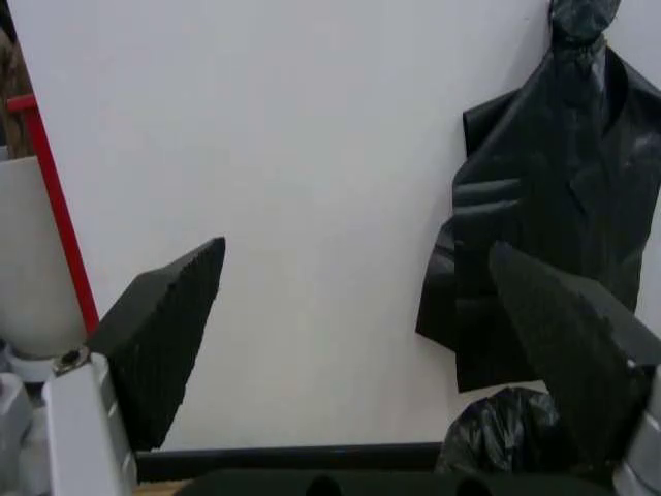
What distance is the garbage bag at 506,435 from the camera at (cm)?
35.6

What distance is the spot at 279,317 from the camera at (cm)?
50.4

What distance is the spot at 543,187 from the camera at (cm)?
41.8

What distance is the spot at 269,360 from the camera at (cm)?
51.8

